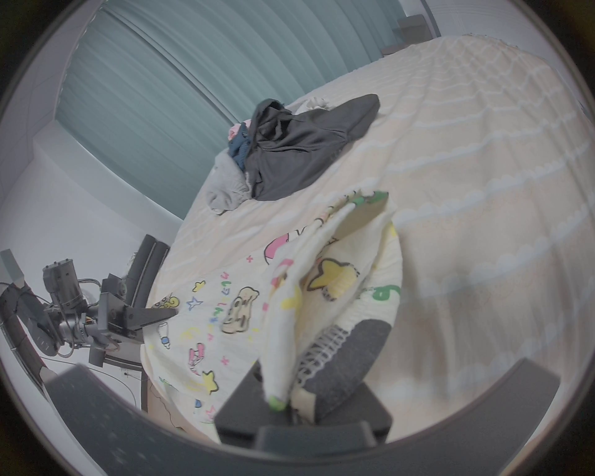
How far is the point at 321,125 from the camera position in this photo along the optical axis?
26.1cm

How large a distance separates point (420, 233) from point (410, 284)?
52 millimetres

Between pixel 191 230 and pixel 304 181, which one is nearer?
pixel 304 181

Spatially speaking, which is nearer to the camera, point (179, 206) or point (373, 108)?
point (373, 108)

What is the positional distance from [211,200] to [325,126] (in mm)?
358

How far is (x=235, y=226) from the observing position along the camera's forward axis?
14.07 inches

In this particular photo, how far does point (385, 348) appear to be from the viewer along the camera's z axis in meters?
0.105

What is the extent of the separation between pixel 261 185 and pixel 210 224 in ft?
0.807

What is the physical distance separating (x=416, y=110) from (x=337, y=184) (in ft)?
0.742

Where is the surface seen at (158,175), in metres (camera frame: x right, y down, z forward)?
(-1.678, -0.754, 1.481)

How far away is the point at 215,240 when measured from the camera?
389 mm

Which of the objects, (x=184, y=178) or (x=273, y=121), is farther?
(x=184, y=178)

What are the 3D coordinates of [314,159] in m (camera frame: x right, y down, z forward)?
(0.029, -0.134, 0.258)

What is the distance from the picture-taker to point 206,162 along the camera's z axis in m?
1.501

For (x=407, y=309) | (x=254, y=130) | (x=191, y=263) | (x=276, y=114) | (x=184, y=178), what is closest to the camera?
(x=407, y=309)

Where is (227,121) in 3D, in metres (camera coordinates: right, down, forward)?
(-0.620, -1.044, 1.168)

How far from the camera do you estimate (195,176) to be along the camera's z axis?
1630 millimetres

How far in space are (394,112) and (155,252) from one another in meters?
2.470

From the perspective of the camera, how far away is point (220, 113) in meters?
1.102

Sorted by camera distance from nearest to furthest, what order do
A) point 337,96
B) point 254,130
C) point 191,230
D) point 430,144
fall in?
1. point 430,144
2. point 254,130
3. point 337,96
4. point 191,230

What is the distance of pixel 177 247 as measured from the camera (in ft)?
2.058

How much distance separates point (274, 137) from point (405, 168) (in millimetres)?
267

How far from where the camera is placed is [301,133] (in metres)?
0.275
